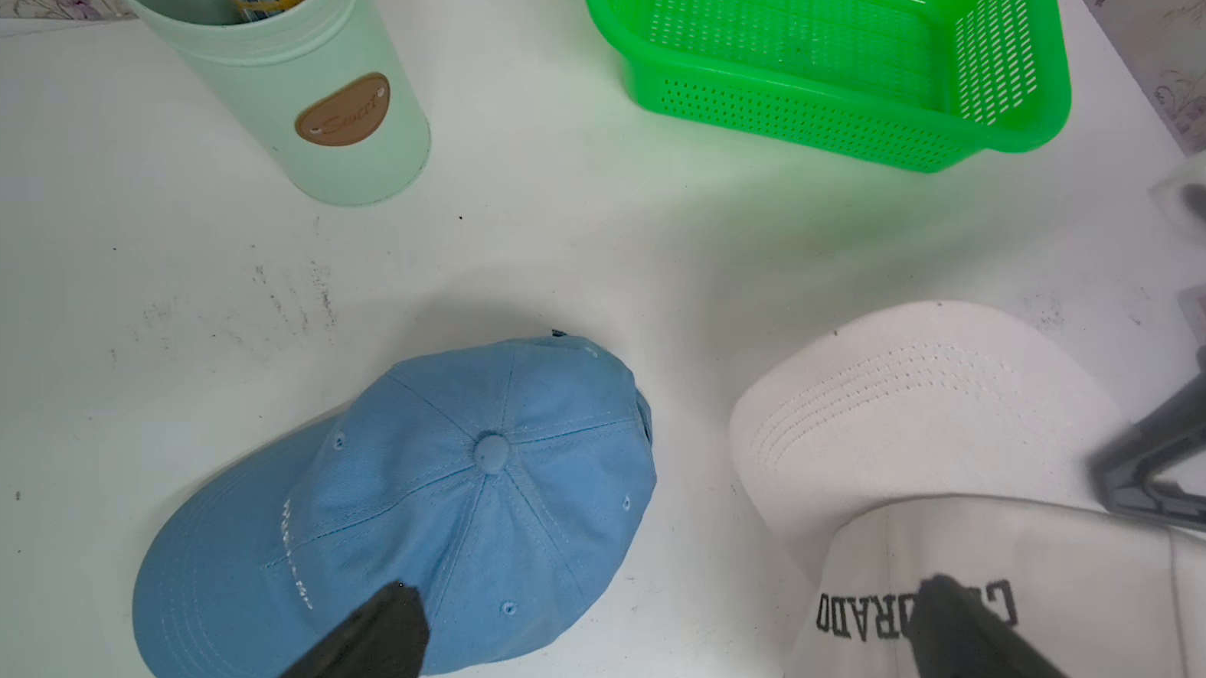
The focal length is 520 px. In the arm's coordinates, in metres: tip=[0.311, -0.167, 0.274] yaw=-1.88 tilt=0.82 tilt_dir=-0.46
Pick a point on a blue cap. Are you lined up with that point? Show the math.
Blue cap: pixel (474, 487)
Going straight down, the gripper lands at: (614, 541)
Offset right in the picture: about -0.065 m
Offset up in the picture: about 0.024 m
Picture right, in the arm's axes = (cos(yaw), sin(yaw)) = (cos(-1.88), sin(-1.88)) = (-0.304, -0.953)
Picture up, in the arm's axes = (-sin(yaw), cos(yaw)) = (0.953, -0.304)
Move = offset right * picture right + offset up * picture up = -0.065 * (-0.304, -0.953) + 0.024 * (0.953, -0.304) = (0.043, 0.055) m
Target = tip + move = (0.311, -0.167) + (0.043, 0.055) = (0.354, -0.112) m
Distance to move = sqrt(0.043^2 + 0.055^2) = 0.070 m
Lined up (within 0.02 m)? 0.070 >= 0.02, so no
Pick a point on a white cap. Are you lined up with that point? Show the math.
White cap: pixel (923, 430)
Going straight down, the gripper lands at: (614, 541)
Offset right in the picture: about 0.110 m
Offset up in the picture: about 0.041 m
Picture right, in the arm's axes = (cos(yaw), sin(yaw)) = (cos(-1.88), sin(-1.88)) = (-0.304, -0.953)
Picture up, in the arm's axes = (-sin(yaw), cos(yaw)) = (0.953, -0.304)
Move = offset right * picture right + offset up * picture up = 0.110 * (-0.304, -0.953) + 0.041 * (0.953, -0.304) = (0.006, -0.117) m
Target = tip + move = (0.311, -0.167) + (0.006, -0.117) = (0.317, -0.284) m
Distance to move = sqrt(0.006^2 + (-0.117)^2) = 0.117 m
Lined up (within 0.02 m)? 0.117 >= 0.02, so no
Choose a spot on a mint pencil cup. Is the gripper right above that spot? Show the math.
Mint pencil cup: pixel (305, 73)
Going straight down, the gripper lands at: (614, 541)
Offset right in the picture: about -0.172 m
Offset up in the picture: about 0.219 m
Picture right, in the arm's axes = (cos(yaw), sin(yaw)) = (cos(-1.88), sin(-1.88)) = (-0.304, -0.953)
Picture up, in the arm's axes = (-sin(yaw), cos(yaw)) = (0.953, -0.304)
Move = offset right * picture right + offset up * picture up = -0.172 * (-0.304, -0.953) + 0.219 * (0.953, -0.304) = (0.261, 0.097) m
Target = tip + move = (0.311, -0.167) + (0.261, 0.097) = (0.572, -0.070) m
Distance to move = sqrt(0.261^2 + 0.097^2) = 0.278 m
Lined up (within 0.02 m)? 0.278 >= 0.02, so no
